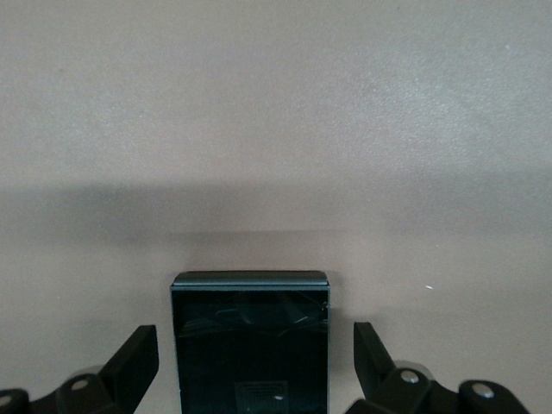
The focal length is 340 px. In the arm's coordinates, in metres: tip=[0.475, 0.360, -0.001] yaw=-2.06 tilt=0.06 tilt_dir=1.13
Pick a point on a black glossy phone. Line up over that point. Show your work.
Black glossy phone: at (249, 346)
Going straight down, the gripper lands at: (256, 329)
Offset right in the image ≈ -0.001 m
Offset up in the image ≈ 0.000 m
Image right, in the arm's axes = (cos(yaw), sin(yaw)) = (cos(-2.06), sin(-2.06)) = (-0.470, -0.883)
Image up, in the arm's axes = (-sin(yaw), cos(yaw)) = (0.883, -0.470)
Move = offset right × image right + offset up × image up = -0.001 × (-0.470, -0.883) + 0.000 × (0.883, -0.470) = (0.000, 0.001) m
Goal = tip + move = (0.475, 0.360) + (0.000, 0.001) = (0.475, 0.361) m
Length of the move = √(0.000² + 0.001²) = 0.001 m
Lined up to begin with (within 0.02 m)? 0.001 < 0.02, so yes
